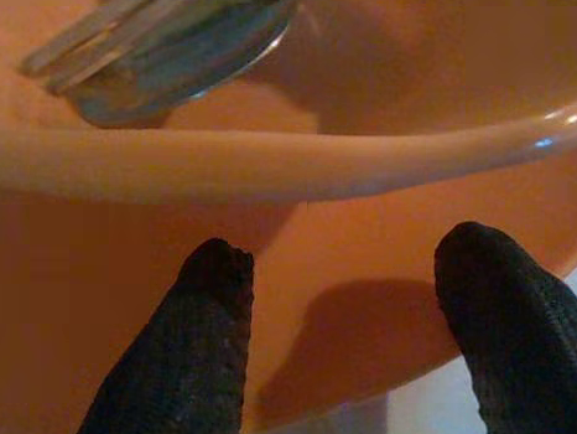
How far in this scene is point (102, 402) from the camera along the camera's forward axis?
0.062m

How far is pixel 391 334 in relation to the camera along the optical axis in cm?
9.7

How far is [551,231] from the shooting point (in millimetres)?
106

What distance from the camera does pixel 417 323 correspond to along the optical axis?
3.87 inches

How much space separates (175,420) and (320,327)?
4.4cm

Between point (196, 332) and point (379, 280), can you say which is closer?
point (196, 332)

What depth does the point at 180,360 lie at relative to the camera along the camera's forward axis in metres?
0.067

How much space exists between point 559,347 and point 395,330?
0.038 m

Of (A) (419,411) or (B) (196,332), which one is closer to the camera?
(B) (196,332)

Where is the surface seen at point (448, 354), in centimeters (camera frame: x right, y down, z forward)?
(3.0, 2.6, 9.3)

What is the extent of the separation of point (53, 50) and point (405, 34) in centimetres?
9.1

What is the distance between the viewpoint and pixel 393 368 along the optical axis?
93 millimetres

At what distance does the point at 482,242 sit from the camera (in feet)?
0.278

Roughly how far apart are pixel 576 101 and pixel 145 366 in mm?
64

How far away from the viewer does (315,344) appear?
0.097 m

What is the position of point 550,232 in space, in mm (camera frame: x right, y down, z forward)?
(57, 3, 106)

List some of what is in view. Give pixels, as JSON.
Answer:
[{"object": "bowl", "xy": [406, 138]}]

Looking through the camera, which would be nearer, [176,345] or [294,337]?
[176,345]
